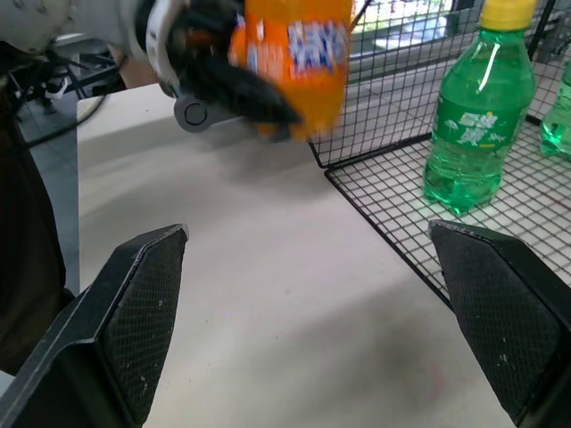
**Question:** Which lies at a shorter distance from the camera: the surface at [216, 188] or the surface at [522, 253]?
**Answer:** The surface at [522, 253]

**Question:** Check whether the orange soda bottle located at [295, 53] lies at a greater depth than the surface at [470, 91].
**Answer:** No

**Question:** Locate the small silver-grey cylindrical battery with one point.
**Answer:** Small silver-grey cylindrical battery not found

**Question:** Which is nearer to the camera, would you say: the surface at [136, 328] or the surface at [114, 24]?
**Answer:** The surface at [136, 328]

